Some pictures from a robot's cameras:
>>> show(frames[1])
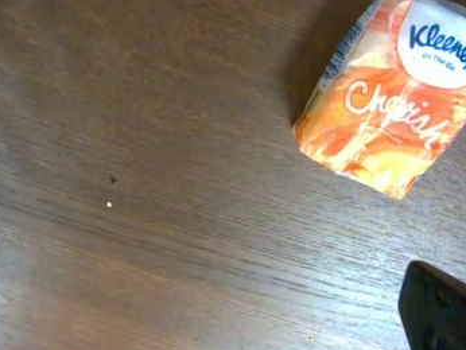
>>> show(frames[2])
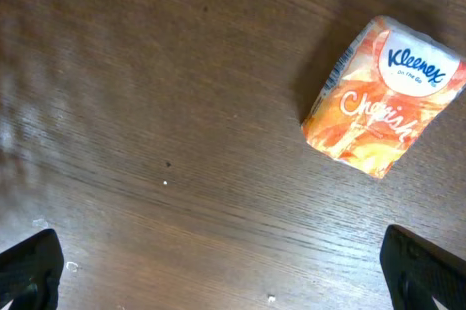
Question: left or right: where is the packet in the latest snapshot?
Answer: right

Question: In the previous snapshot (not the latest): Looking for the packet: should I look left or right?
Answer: right

